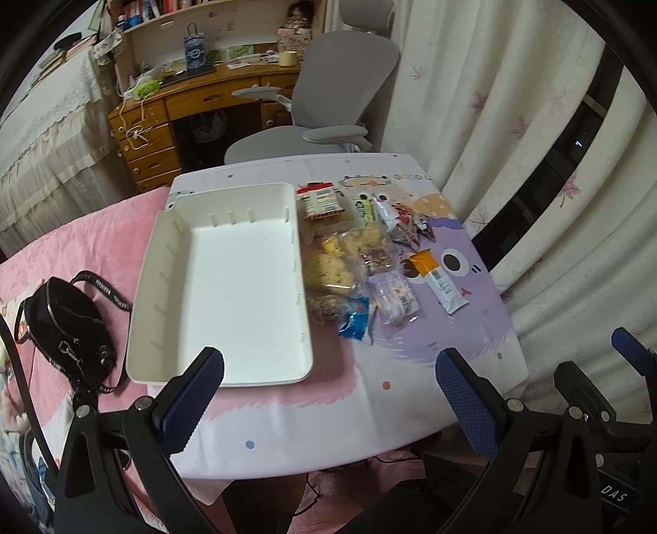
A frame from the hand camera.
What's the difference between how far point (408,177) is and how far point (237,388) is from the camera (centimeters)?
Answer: by 27.6 centimetres
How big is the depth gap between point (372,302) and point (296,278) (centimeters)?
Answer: Point (372,302) sits 6.0 centimetres further back.
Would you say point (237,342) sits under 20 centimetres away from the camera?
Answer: No
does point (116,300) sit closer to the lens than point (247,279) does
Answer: No
